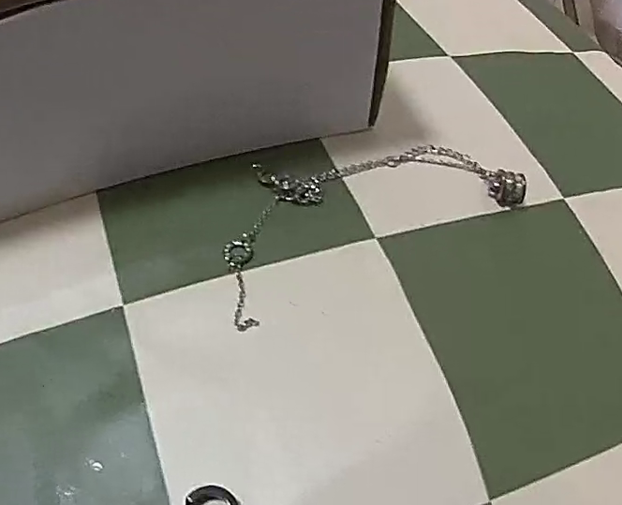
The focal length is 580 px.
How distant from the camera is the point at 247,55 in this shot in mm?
160

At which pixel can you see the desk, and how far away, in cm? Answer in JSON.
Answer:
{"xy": [478, 374], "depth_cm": 15.1}

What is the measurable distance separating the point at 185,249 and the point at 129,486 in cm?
7.1

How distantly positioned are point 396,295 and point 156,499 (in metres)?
0.086

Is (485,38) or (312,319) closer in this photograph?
(312,319)

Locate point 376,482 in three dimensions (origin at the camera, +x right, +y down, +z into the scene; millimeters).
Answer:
(18, 54, 131)

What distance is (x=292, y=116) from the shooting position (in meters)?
0.186

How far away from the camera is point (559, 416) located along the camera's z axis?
0.146 metres

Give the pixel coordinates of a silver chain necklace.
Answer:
(337, 177)

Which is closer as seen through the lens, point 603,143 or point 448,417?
point 448,417

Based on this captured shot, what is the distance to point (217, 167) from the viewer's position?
0.614 ft

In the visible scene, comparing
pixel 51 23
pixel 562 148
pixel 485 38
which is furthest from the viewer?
pixel 485 38

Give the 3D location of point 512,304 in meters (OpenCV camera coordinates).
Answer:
(0.061, 0.012, 0.165)

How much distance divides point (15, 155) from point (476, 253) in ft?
0.462

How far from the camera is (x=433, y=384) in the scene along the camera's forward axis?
0.485 ft

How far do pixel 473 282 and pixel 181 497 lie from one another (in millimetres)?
103

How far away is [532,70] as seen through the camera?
0.240 metres

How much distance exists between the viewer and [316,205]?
180 mm

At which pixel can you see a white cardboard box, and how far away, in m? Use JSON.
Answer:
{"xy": [94, 93], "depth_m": 0.150}

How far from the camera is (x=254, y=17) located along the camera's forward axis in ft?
0.493
